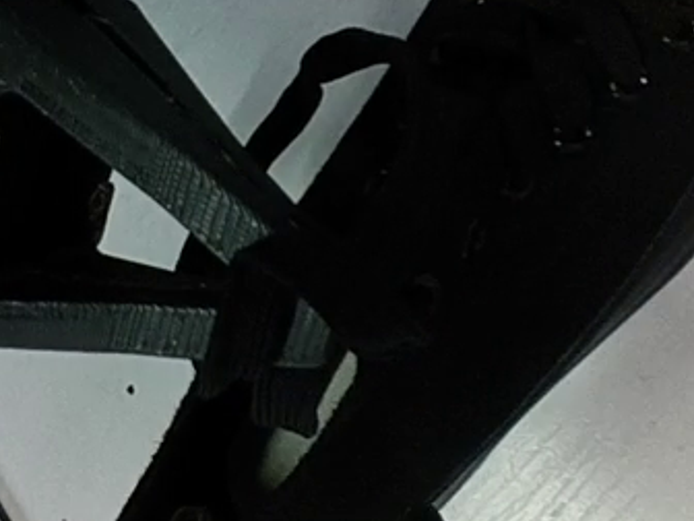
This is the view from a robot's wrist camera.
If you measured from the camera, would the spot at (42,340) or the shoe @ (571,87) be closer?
spot at (42,340)
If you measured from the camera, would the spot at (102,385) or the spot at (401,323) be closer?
spot at (401,323)
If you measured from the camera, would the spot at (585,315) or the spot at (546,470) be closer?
spot at (585,315)
